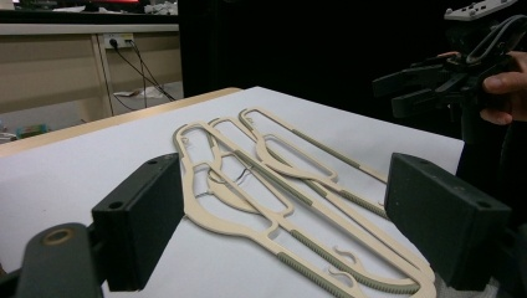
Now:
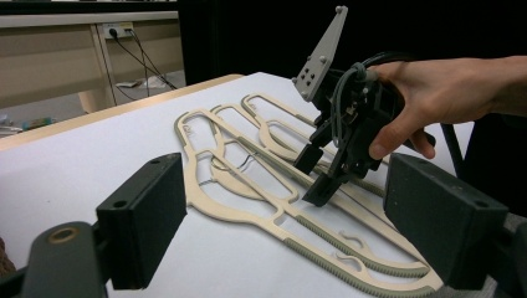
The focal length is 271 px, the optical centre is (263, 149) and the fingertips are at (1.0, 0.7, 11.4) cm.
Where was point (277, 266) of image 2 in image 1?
[270, 280]
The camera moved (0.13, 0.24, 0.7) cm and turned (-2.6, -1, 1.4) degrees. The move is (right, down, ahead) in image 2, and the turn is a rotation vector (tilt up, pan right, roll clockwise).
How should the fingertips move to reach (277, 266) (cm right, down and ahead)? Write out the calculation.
Same point in image 1: (270, 280)
Lens distortion: small
With the camera's turn undone = (270, 280) rotated by (2.6, 1, -1.4) degrees = (278, 265)
Disparity in x = 278 - 277 = 1 px, too small to triangulate
Estimated depth ≈ 22.7 cm
Right of the camera = (x - centre x) · depth / focal length = (277 - 263) · 22.7 / 271 = 1.2 cm
Down from the camera = (y - centre y) · depth / focal length = (266 - 149) · 22.7 / 271 = 9.8 cm
Offset = (right, down, depth) - fingertips = (1.2, 9.8, 22.7) - (1.0, 0.7, 11.4) = (0.2, 9.1, 11.3) cm
Between the fingers? no
